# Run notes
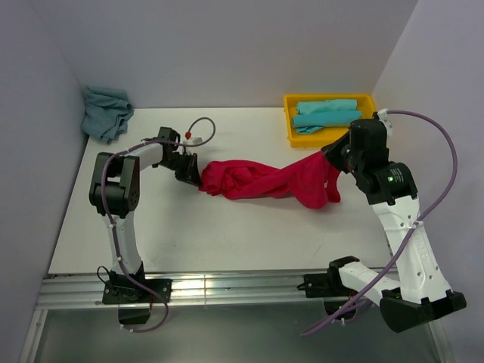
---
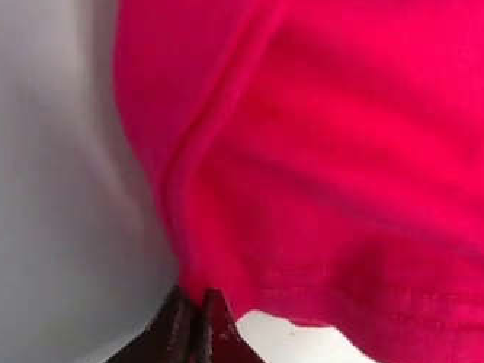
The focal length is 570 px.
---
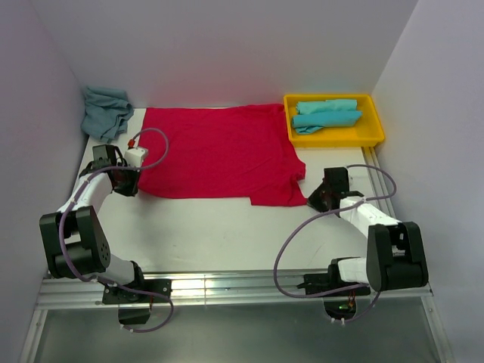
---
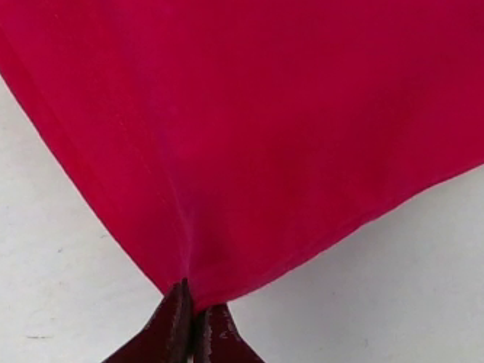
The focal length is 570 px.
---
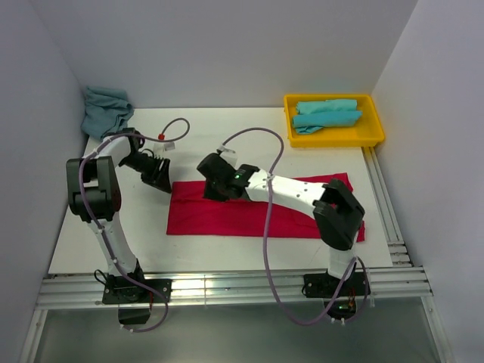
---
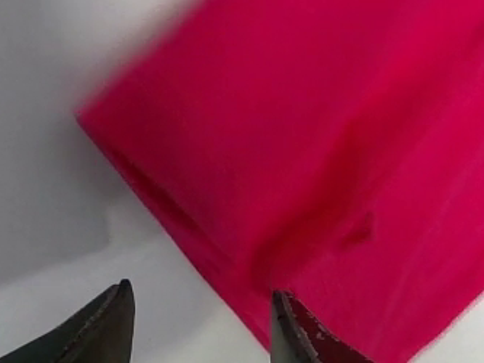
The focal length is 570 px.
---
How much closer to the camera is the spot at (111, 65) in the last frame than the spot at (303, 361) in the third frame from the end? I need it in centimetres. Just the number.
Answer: 6.4
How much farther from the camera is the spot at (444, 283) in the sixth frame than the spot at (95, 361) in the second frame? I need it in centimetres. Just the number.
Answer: 12.1
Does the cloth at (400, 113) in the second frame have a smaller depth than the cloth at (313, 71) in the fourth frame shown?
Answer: yes
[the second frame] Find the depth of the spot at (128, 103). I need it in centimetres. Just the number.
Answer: 12.0
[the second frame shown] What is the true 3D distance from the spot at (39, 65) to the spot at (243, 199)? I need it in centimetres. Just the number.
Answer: 5.7
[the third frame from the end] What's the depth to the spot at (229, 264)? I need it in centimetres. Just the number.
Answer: 19.2
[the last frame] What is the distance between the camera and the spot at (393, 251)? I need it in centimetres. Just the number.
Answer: 23.1
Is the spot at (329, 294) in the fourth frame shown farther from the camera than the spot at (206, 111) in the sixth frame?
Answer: yes
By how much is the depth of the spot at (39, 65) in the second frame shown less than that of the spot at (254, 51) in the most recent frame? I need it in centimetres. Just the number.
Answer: 5.4
